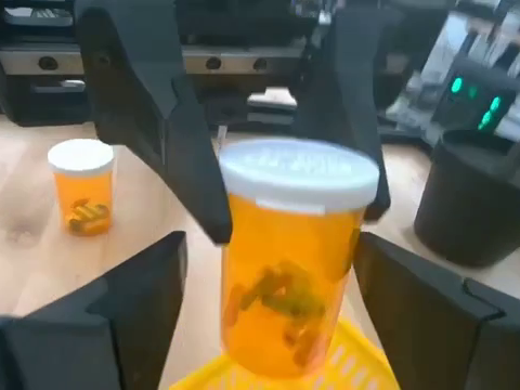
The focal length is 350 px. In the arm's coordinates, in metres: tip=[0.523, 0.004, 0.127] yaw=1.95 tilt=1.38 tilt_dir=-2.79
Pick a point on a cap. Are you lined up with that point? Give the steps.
Cap: at (299, 176)
Spot straight below the gripper: (270, 253)
Offset right in the picture ≈ 0.001 m
Offset up in the picture ≈ -0.004 m
Picture right, in the arm's axes = (cos(yaw), sin(yaw)) = (cos(1.95), sin(1.95)) = (-0.370, 0.929)
Picture up, in the arm's axes = (-sin(yaw), cos(yaw)) = (-0.929, -0.370)
Move = offset right · picture right + offset up · picture up = 0.001 · (-0.370, 0.929) + (-0.004) · (-0.929, -0.370) = (0.003, 0.002) m
New position = tip + move = (0.523, 0.004) + (0.003, 0.002) = (0.526, 0.006) m
Distance to move = √(0.003² + 0.002²) = 0.004 m
Lined up (within 0.02 m)? 0.004 < 0.02, so yes
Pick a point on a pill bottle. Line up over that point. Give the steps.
Pill bottle: at (291, 272)
Spot straight below the gripper: (270, 253)
Offset right in the picture ≈ 0.003 m
Offset up in the picture ≈ -0.013 m
Picture right, in the arm's axes = (cos(yaw), sin(yaw)) = (cos(1.95), sin(1.95)) = (-0.370, 0.929)
Picture up, in the arm's axes = (-sin(yaw), cos(yaw)) = (-0.929, -0.370)
Move = offset right · picture right + offset up · picture up = 0.003 · (-0.370, 0.929) + (-0.013) · (-0.929, -0.370) = (0.011, 0.008) m
New position = tip + move = (0.523, 0.004) + (0.011, 0.008) = (0.534, 0.012) m
Distance to move = √(0.011² + 0.008²) = 0.014 m
Lined up already (within 0.02 m)? 0.014 < 0.02, so yes
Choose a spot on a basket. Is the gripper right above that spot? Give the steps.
Basket: at (347, 363)
Spot straight below the gripper: (270, 253)
Offset right in the picture ≈ 0.063 m
Offset up in the picture ≈ 0.029 m (as if seen from straight overhead; perspective puts the point's pixel below the landing spot)
Picture right, in the arm's axes = (cos(yaw), sin(yaw)) = (cos(1.95), sin(1.95)) = (-0.370, 0.929)
Picture up, in the arm's axes = (-sin(yaw), cos(yaw)) = (-0.929, -0.370)
Move = offset right · picture right + offset up · picture up = 0.063 · (-0.370, 0.929) + 0.029 · (-0.929, -0.370) = (-0.050, 0.048) m
New position = tip + move = (0.523, 0.004) + (-0.050, 0.048) = (0.473, 0.052) m
Distance to move = √((-0.050)² + 0.048²) = 0.069 m
Lined up (within 0.02 m)? 0.069 ≥ 0.02, so no
